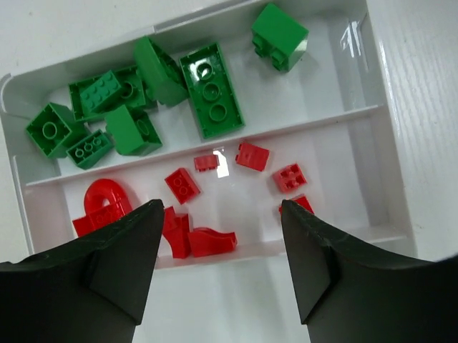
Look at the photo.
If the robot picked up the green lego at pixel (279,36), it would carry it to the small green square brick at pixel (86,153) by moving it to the left in the frame.
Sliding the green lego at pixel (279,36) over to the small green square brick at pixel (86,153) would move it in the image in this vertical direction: down.
